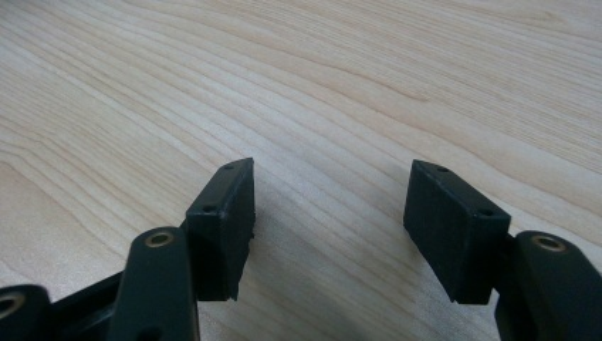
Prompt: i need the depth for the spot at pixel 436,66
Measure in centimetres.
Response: 14.6 centimetres

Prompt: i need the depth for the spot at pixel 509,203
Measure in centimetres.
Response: 11.0 centimetres

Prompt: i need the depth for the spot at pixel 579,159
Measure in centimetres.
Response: 11.9 centimetres

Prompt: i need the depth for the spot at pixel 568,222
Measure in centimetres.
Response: 10.7 centimetres

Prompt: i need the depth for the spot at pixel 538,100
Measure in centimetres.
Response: 13.5 centimetres

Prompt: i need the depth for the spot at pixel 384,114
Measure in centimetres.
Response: 13.1 centimetres

